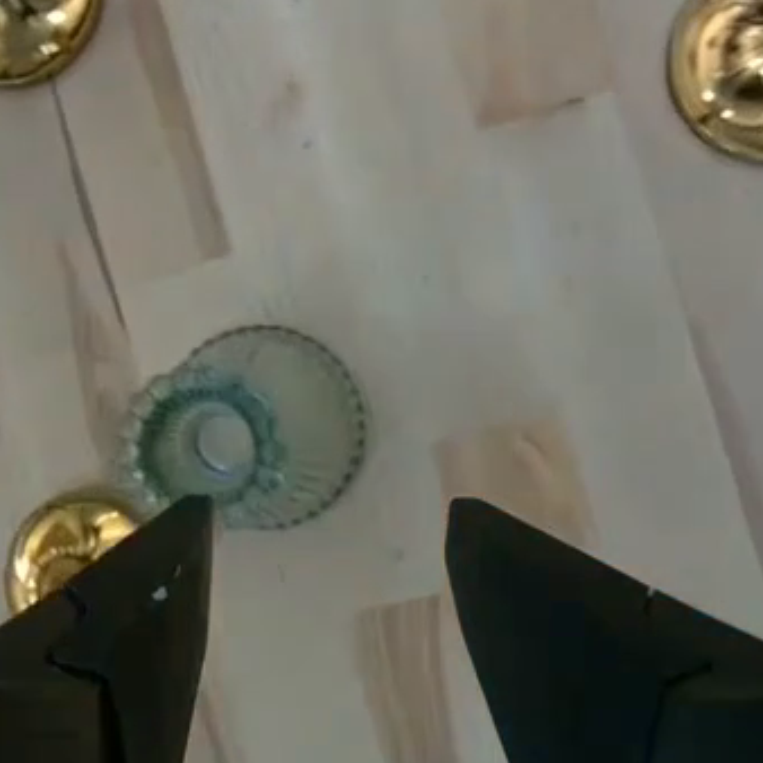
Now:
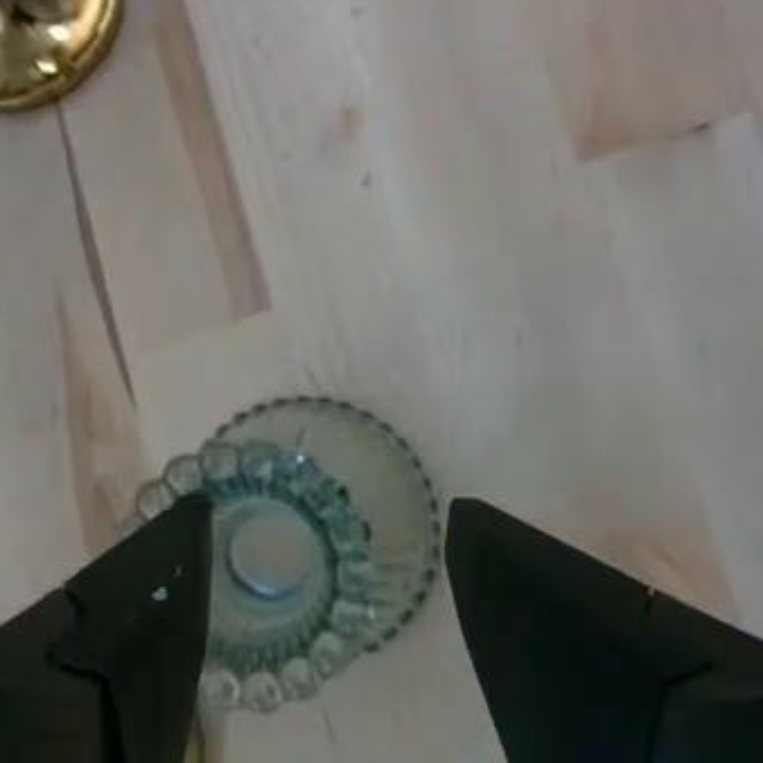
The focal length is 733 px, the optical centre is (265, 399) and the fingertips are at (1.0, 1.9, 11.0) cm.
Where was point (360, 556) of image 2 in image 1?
[295, 447]
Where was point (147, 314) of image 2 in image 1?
[133, 258]
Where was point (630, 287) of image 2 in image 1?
[515, 234]
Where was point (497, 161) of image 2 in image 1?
[413, 129]
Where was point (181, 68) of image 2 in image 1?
[153, 48]
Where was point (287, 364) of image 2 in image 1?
[246, 298]
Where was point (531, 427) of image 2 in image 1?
[433, 346]
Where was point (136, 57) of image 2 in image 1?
[115, 39]
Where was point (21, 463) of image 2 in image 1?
[38, 380]
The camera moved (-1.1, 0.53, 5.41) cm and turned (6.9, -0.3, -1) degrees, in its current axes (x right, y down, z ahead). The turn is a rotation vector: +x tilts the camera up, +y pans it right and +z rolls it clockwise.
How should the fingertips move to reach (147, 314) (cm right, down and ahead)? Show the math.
Match in image 1: (133, 258)
Lens distortion: small
Without the rotation = (133, 258) rotated by (-6.9, 0.3, 1) degrees = (141, 346)
Disparity in y = 346 - 314 = 32 px
Pixels from centre = 346 - 399 = -53 px
Depth = (focal length * move down - pixels from centre * move ahead) / disparity = (733 * 0.53 - (-53) * 5.41) / 32 = (388.49 - (-286.73)) / 32 = 675.22 / 32 = 21.1 cm
Right of the camera = (x - centre x) * depth / focal length = (147 - 265) * 21.1 / 733 = -3.4 cm
Down from the camera = (y - centre y) * depth / focal length = (314 - 399) * 21.1 / 733 = -2.4 cm
Offset = (right, down, depth) - fingertips = (-3.4, -2.4, 21.1) - (1.0, 1.9, 11.0) = (-4.4, -4.3, 10.1) cm
If I closed now, would that point be between the fingertips? no
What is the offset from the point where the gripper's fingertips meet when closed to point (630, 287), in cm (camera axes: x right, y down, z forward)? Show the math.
Match in image 1: (515, 234)
Lens distortion: small
Without the rotation = (515, 234) rotated by (-6.9, 0.3, 1) degrees = (517, 329)
Disparity in x = 517 - 630 = -113 px
Pixels from centre = 517 - 265 = 252 px
Depth = (focal length * move right - pixels from centre * move ahead) / disparity = (733 * (-1.1) - 252 * 5.41) / (-113) = (-806.3 - 1363.32) / (-113) = -2169.62 / (-113) = 19.2 cm
Right of the camera = (x - centre x) * depth / focal length = (630 - 265) * 19.2 / 733 = 9.6 cm
Down from the camera = (y - centre y) * depth / focal length = (287 - 399) * 19.2 / 733 = -2.9 cm
Offset = (right, down, depth) - fingertips = (9.6, -2.9, 19.2) - (1.0, 1.9, 11.0) = (8.6, -4.8, 8.2) cm
If I closed now, would that point be between the fingertips? no
